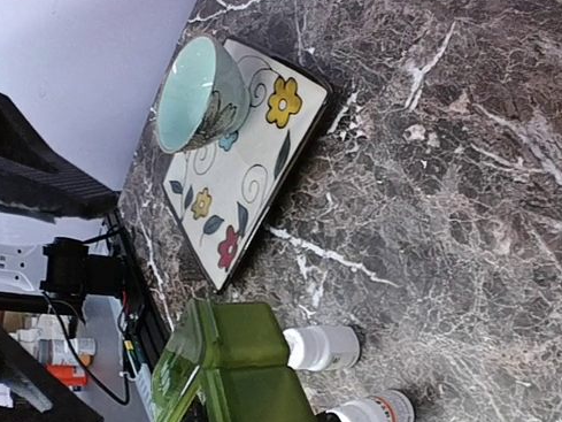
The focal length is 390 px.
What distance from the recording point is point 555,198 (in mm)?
170

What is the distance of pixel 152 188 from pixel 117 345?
264 mm

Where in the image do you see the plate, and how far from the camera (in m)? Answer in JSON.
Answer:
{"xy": [247, 174], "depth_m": 0.361}

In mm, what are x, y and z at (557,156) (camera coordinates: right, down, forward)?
(146, -30, 171)

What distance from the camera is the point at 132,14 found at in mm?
560

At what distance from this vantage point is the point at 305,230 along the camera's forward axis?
12.09 inches

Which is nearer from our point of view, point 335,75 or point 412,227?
point 412,227

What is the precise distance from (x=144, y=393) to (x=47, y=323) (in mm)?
532

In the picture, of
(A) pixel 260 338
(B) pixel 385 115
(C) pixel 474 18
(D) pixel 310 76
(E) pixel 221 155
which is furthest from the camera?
(E) pixel 221 155

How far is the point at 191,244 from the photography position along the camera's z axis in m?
0.405

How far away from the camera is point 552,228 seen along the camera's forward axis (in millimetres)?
170

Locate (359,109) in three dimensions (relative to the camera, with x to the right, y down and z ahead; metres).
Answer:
(0.059, -0.075, 0.285)

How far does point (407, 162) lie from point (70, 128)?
594 mm

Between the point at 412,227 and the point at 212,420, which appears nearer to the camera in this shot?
the point at 212,420

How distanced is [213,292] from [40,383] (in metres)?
0.300

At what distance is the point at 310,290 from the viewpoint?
0.291 m

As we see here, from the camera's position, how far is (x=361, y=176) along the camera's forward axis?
0.898 ft

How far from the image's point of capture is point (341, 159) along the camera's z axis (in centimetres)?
29.0
